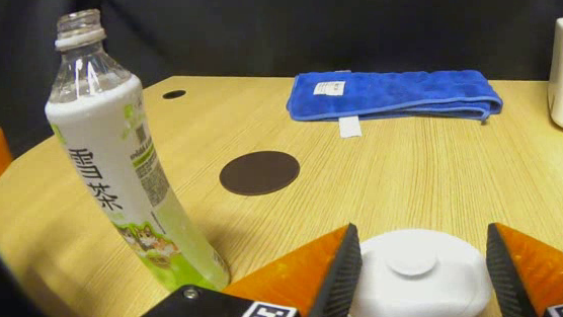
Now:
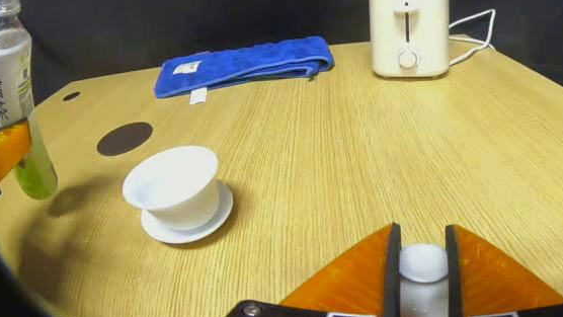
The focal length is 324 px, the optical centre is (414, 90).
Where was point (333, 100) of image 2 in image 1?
[523, 155]
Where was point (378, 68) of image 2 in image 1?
[561, 119]
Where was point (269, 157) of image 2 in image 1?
[481, 228]
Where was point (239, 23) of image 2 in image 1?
[391, 44]
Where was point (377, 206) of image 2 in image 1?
out of view
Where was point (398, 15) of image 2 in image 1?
out of view
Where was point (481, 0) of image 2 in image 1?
out of view
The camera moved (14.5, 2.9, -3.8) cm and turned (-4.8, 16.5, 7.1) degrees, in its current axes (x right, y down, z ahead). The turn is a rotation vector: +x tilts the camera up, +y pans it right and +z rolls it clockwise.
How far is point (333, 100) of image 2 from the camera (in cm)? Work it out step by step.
In image 1: (523, 155)
Lens distortion: too large to triangulate
Depth ≈ 45.0 cm
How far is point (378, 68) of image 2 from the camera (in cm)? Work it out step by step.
In image 1: (561, 119)
Lens distortion: too large to triangulate
Depth ≈ 52.6 cm
